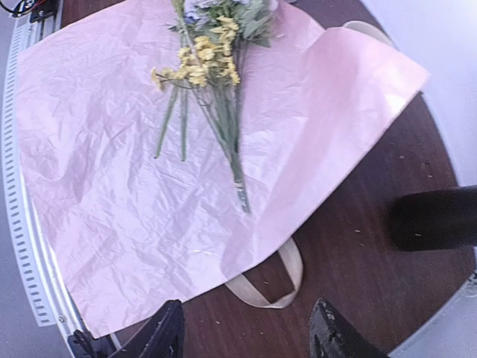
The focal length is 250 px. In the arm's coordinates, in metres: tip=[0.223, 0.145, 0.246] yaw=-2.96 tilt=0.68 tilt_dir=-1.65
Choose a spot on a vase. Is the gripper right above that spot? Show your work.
Vase: at (431, 217)
Going straight down, the gripper lands at: (211, 262)
Offset right in the image ≈ 0.287 m
Offset up in the image ≈ 0.038 m
Image right, in the arm's axes = (cos(yaw), sin(yaw)) = (cos(-2.96), sin(-2.96)) = (-0.984, -0.181)
Image up, in the arm's axes = (-sin(yaw), cos(yaw)) = (0.181, -0.984)
Move = offset right * image right + offset up * image up = 0.287 * (-0.984, -0.181) + 0.038 * (0.181, -0.984) = (-0.276, -0.089) m
Goal = tip + move = (0.223, 0.145) + (-0.276, -0.089) = (-0.053, 0.056) m
Distance to move = sqrt((-0.276)^2 + (-0.089)^2) = 0.290 m
Lined up (within 0.02 m)? 0.290 >= 0.02, so no
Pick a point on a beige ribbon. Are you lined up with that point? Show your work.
Beige ribbon: at (292, 266)
Going straight down, the gripper lands at: (211, 262)
Offset right in the image ≈ 0.110 m
Offset up in the image ≈ -0.011 m
Image right, in the arm's axes = (cos(yaw), sin(yaw)) = (cos(-2.96), sin(-2.96)) = (-0.984, -0.181)
Image up, in the arm's axes = (-sin(yaw), cos(yaw)) = (0.181, -0.984)
Move = offset right * image right + offset up * image up = 0.110 * (-0.984, -0.181) + (-0.011) * (0.181, -0.984) = (-0.110, -0.009) m
Goal = tip + move = (0.223, 0.145) + (-0.110, -0.009) = (0.113, 0.136) m
Distance to move = sqrt((-0.110)^2 + (-0.009)^2) = 0.110 m
Lined up (within 0.02 m)? 0.110 >= 0.02, so no
